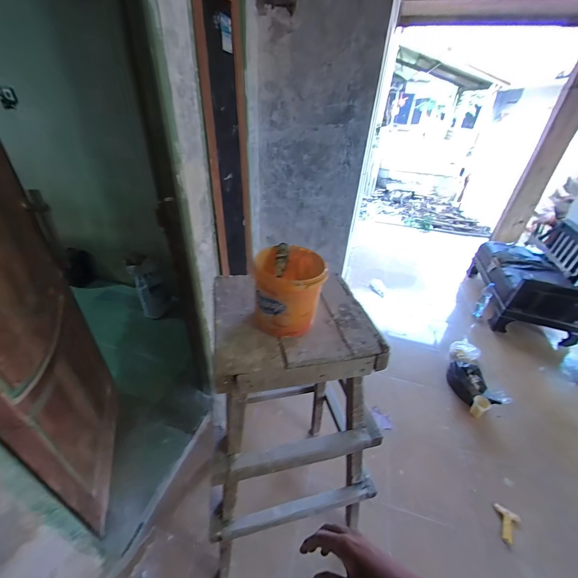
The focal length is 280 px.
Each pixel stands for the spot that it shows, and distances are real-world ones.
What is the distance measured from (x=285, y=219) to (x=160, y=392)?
1.262 m

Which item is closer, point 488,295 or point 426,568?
point 426,568

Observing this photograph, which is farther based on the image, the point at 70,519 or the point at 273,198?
the point at 273,198

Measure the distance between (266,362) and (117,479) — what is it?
1.264 m

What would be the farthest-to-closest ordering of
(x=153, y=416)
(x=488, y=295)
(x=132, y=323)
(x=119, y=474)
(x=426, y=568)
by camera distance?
(x=488, y=295) > (x=132, y=323) > (x=153, y=416) > (x=119, y=474) > (x=426, y=568)

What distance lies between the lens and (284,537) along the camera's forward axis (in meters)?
1.244

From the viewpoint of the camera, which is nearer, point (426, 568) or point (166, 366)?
point (426, 568)

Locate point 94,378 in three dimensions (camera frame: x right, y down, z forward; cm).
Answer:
(-96.9, 44.4, 138.3)

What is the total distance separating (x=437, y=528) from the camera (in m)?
1.174

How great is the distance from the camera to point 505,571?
1167mm

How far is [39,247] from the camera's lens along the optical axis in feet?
3.458

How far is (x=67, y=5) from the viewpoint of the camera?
1.661 meters

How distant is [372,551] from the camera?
365mm

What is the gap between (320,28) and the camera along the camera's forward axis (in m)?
1.202

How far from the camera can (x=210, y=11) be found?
1.002m

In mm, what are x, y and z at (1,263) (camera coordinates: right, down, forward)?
(-873, -78, 842)

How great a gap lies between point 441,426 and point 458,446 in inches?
4.59

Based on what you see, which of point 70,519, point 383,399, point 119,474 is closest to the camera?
point 70,519

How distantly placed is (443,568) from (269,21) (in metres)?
2.441

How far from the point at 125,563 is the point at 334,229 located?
182.0cm

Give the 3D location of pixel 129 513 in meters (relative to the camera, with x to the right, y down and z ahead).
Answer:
(-0.695, 0.979, 1.206)

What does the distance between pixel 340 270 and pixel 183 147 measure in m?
1.156

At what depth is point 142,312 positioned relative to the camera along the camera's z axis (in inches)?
87.41
